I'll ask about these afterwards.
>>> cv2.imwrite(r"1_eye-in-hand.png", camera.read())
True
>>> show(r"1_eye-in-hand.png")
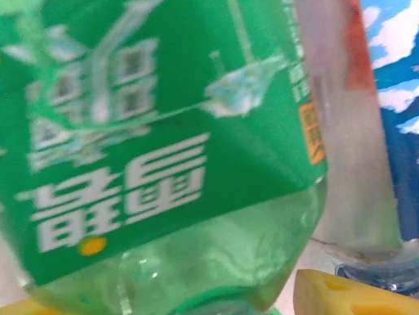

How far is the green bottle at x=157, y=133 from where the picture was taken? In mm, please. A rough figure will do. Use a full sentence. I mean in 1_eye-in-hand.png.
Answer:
The distance from the camera to the green bottle at x=157, y=133 is 47 mm.
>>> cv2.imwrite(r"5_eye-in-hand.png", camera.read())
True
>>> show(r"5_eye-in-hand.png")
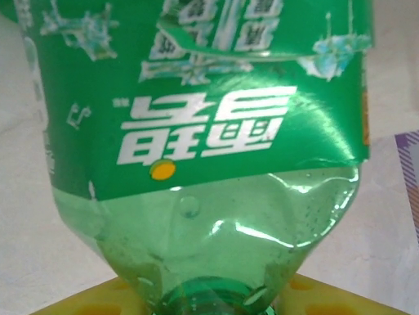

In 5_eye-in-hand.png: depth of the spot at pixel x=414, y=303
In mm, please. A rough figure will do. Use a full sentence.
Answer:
Looking through the camera, the spot at pixel x=414, y=303 is about 556 mm away.
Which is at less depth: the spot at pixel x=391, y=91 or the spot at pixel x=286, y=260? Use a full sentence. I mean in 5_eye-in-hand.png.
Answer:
In the depth comparison of the spot at pixel x=391, y=91 and the spot at pixel x=286, y=260, the closer one is the spot at pixel x=286, y=260.
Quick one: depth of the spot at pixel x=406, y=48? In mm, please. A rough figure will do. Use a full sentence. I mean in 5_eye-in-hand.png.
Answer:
The z-distance from the camera to the spot at pixel x=406, y=48 is 248 mm.
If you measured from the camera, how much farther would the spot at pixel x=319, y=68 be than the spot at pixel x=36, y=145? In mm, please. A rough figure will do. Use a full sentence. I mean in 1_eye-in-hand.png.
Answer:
Compared with the spot at pixel x=36, y=145, the spot at pixel x=319, y=68 is farther from the lens by 24 mm.
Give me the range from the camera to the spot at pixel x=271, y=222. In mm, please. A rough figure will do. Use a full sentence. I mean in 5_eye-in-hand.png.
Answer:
The distance between the camera and the spot at pixel x=271, y=222 comes out to 61 mm.
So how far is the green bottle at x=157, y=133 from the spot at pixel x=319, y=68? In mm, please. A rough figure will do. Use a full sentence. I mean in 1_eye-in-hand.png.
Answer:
In the real scene, the green bottle at x=157, y=133 and the spot at pixel x=319, y=68 are separated by 40 mm, point to point.
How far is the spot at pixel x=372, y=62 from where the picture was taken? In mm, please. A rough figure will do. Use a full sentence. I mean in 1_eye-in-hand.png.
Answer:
The estimated depth of the spot at pixel x=372, y=62 from the camera is 62 mm.
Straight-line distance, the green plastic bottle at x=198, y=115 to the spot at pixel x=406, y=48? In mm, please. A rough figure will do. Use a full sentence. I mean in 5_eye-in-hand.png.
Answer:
In the real scene, the green plastic bottle at x=198, y=115 and the spot at pixel x=406, y=48 are separated by 259 mm, point to point.
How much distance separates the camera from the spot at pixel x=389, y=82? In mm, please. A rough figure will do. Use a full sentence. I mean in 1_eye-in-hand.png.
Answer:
The range from the camera to the spot at pixel x=389, y=82 is 63 mm.
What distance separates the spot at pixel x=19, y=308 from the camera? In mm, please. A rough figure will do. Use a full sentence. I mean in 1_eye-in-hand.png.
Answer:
The depth of the spot at pixel x=19, y=308 is 67 mm.
